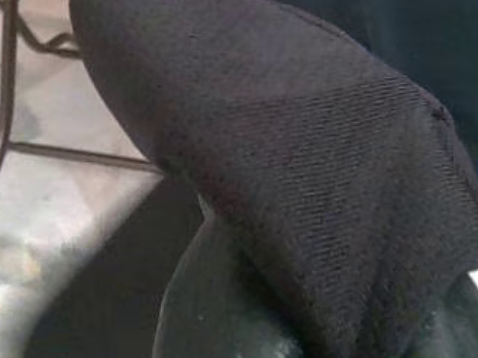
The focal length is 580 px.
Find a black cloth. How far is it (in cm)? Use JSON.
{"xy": [332, 167], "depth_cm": 6.1}
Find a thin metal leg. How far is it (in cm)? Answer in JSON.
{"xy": [10, 80], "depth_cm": 80.6}
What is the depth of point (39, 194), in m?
0.963
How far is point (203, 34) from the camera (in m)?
0.076
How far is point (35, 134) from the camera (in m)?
1.041
